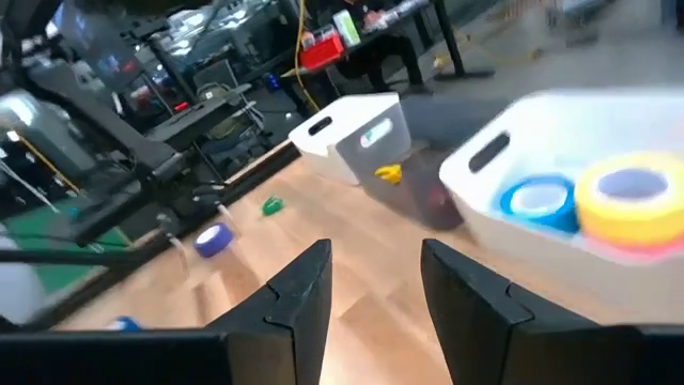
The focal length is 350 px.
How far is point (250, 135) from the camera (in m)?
3.496
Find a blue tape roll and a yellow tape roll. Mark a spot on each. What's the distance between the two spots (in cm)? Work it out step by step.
Blue tape roll: at (212, 241), depth ≈ 55.2 cm
Yellow tape roll: at (631, 187), depth ≈ 21.7 cm
Offset in the image plane ≈ 40.7 cm
Depth offset = 55.2 − 21.7 = 33.5 cm
Straight-line distance = √(offset in the image plane² + depth offset²) = √(40.7² + 33.5²) = 52.7 cm
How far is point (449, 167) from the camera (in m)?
0.292
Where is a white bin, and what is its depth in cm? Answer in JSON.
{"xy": [355, 135], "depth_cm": 48.2}
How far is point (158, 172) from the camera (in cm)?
62.9
